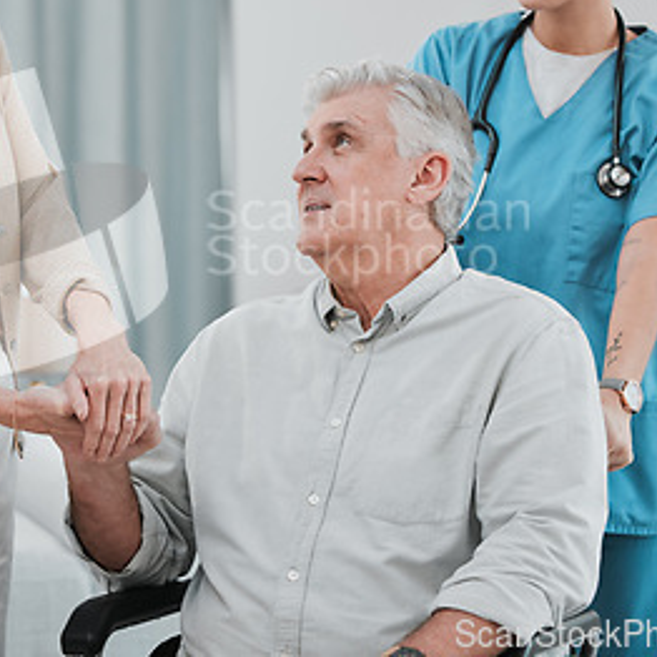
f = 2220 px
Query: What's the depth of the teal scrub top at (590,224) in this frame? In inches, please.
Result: Around 105.1 inches.
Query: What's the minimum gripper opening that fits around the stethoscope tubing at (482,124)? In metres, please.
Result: Around 0.178 metres.
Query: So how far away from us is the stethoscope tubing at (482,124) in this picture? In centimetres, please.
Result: Around 277.0 centimetres.
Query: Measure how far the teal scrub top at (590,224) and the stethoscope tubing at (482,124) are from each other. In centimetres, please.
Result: Around 19.7 centimetres.
